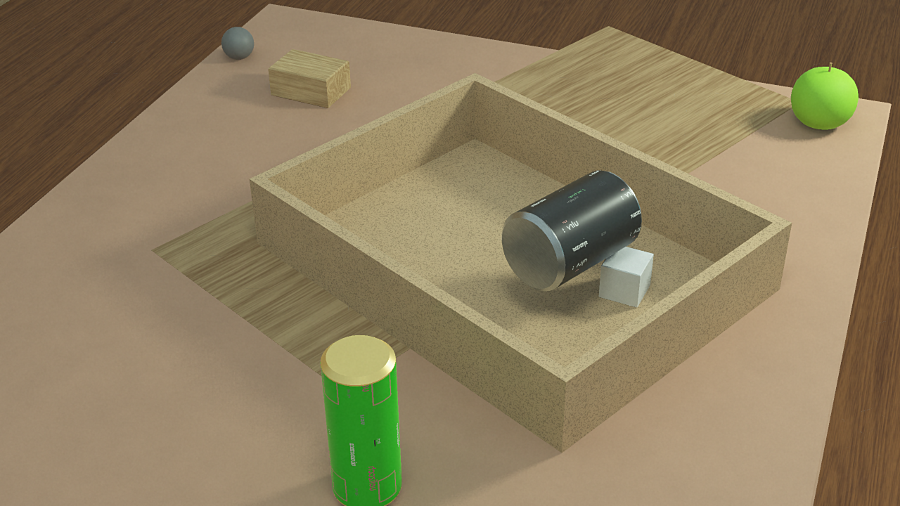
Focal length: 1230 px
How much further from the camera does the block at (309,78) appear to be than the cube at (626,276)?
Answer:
approximately 30.9 centimeters
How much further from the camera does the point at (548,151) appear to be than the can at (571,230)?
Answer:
approximately 23.9 centimeters
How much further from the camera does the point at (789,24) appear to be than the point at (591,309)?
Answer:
approximately 210.2 centimeters
